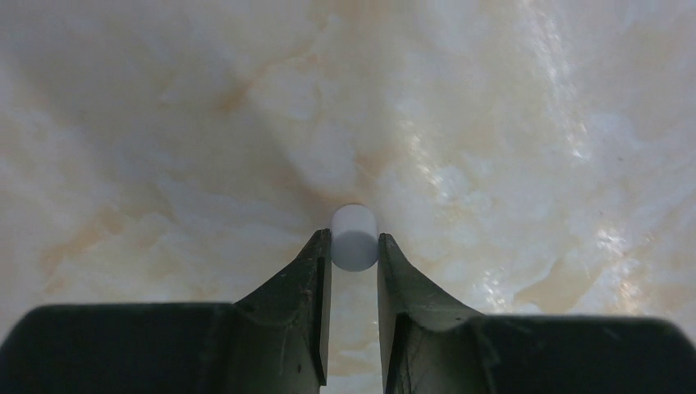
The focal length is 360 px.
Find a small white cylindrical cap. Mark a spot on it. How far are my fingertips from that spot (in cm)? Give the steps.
Where the fingertips would meet: pixel (353, 243), depth ≈ 14.9 cm
Small white cylindrical cap: pixel (353, 232), depth ≈ 13.3 cm
Forward = object depth - fingertip depth = 13.3 - 14.9 = -1.6 cm
Right of the fingertips ≈ 0.0 cm
Down from the fingertips ≈ -0.6 cm
Distance = sqrt(forward^2 + right^2 + down^2) = sqrt((-1.6)^2 + 0.0^2 + (-0.6)^2) = 1.7 cm
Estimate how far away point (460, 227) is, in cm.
15.5
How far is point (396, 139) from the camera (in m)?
0.139
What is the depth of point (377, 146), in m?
0.140
